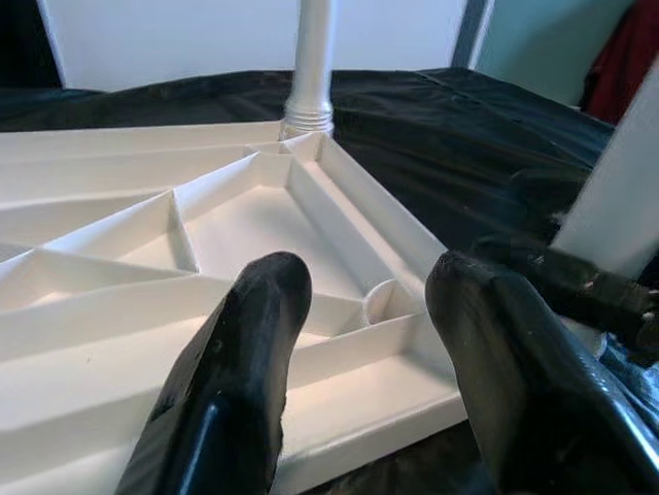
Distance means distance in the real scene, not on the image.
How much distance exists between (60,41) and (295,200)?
17.74 inches

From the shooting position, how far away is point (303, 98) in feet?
1.26

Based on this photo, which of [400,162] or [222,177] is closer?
[222,177]

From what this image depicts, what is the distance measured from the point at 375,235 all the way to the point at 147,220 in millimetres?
149

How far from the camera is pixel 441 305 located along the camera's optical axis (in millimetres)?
96

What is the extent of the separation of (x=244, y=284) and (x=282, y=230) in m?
0.23

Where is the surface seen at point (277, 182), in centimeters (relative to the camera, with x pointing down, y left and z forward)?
(-5.4, 5.0, 36.6)

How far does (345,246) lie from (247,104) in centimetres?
34.7

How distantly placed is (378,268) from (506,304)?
7.46 inches

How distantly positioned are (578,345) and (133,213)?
250 millimetres

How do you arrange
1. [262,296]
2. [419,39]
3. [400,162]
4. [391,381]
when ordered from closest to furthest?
[262,296], [391,381], [400,162], [419,39]

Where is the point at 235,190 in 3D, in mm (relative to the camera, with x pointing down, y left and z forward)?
(-44, 81, 339)

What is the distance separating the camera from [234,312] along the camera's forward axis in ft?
0.23

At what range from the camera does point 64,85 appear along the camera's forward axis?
576mm

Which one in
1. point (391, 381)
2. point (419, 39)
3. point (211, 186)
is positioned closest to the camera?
point (391, 381)

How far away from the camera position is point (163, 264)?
0.823 feet

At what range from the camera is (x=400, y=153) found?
1.649 ft

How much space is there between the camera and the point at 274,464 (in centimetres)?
7.0

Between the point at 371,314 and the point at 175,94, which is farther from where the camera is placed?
the point at 175,94

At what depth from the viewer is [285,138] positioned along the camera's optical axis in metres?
0.39

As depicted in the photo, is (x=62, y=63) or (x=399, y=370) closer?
(x=399, y=370)

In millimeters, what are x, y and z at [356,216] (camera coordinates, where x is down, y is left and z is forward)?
(-21, -16, 315)

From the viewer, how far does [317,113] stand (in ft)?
1.29
